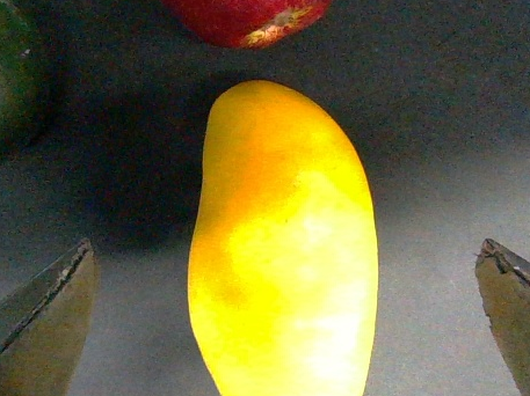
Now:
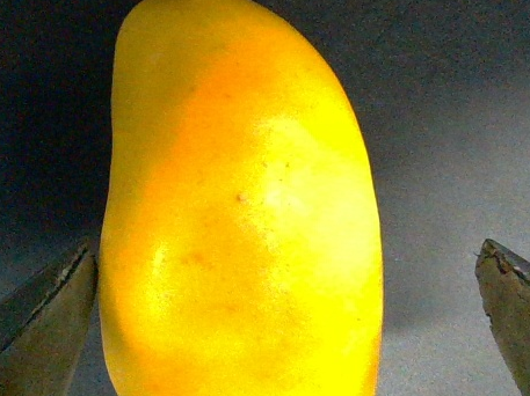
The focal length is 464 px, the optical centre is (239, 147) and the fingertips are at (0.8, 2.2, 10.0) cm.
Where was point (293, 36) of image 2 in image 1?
[326, 120]
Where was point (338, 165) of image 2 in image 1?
[350, 205]
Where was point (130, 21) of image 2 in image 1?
[219, 105]
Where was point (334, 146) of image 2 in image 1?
[348, 193]
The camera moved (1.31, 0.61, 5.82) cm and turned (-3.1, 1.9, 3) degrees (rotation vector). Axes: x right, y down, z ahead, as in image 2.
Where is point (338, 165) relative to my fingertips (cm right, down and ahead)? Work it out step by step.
In image 1: (350, 205)
Lens distortion: small
Without the rotation = (350, 205) rotated by (3.1, -1.9, -3) degrees = (336, 174)
Parallax in y = 174 - 165 = 9 px, too small to triangulate
Depth by eye ≈ 8.5 cm
Right of the camera = (x - centre x) · depth / focal length = (338 - 239) · 8.5 / 464 = 1.8 cm
Down from the camera = (y - centre y) · depth / focal length = (165 - 147) · 8.5 / 464 = 0.3 cm
Offset = (right, down, depth) - fingertips = (1.8, 0.3, 8.5) - (0.8, 2.2, 10.0) = (1.0, -1.9, -1.5) cm
Between the fingers? no
